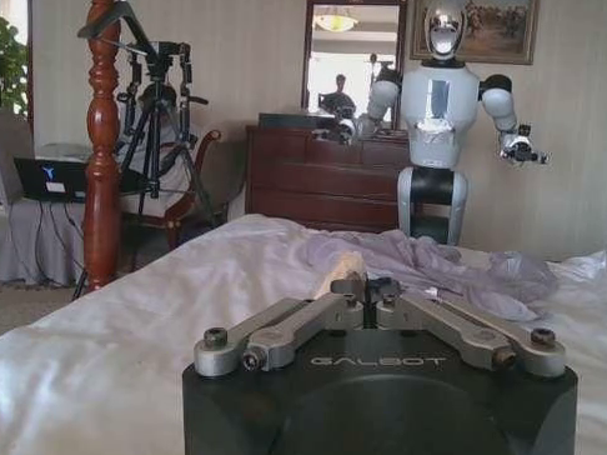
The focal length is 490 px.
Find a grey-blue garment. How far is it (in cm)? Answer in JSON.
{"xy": [516, 280], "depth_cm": 115.7}
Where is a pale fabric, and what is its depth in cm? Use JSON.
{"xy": [75, 390], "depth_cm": 62.8}
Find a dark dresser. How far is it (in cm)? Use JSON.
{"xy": [322, 184], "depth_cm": 310.5}
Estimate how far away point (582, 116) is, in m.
3.170
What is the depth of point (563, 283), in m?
1.283
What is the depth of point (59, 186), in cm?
259.7
